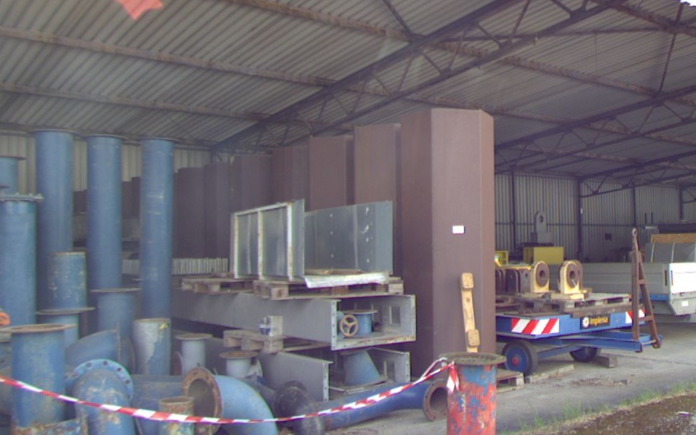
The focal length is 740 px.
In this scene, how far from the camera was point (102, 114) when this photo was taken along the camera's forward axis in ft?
56.0

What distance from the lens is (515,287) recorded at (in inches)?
344

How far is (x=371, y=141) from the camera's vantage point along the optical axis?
7.90 m

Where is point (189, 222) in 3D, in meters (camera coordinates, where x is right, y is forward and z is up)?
(-2.44, 11.99, -0.09)

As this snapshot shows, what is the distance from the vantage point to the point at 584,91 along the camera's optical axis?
1700 centimetres

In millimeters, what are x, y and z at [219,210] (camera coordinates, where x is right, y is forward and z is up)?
(-1847, 11188, 106)

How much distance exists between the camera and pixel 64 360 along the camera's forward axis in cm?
610

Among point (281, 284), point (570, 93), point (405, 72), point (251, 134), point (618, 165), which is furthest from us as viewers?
point (618, 165)

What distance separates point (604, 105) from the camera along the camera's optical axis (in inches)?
727

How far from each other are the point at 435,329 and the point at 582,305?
77.0 inches

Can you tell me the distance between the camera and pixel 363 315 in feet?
21.5

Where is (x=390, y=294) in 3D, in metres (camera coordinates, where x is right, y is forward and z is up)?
(0.40, 6.84, -0.69)

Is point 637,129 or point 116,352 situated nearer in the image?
point 116,352

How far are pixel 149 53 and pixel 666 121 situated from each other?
14.6 metres

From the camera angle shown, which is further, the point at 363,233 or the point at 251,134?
the point at 251,134

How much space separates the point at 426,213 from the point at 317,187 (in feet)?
6.85

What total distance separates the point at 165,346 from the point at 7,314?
99.1 inches

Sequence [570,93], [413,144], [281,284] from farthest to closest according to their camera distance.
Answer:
[570,93] → [413,144] → [281,284]

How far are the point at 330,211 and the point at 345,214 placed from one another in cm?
42

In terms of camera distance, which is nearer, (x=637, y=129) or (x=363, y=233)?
(x=363, y=233)

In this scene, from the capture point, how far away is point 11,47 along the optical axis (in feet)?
42.9

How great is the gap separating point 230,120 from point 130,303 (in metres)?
11.3

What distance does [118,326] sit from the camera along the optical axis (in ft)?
20.7
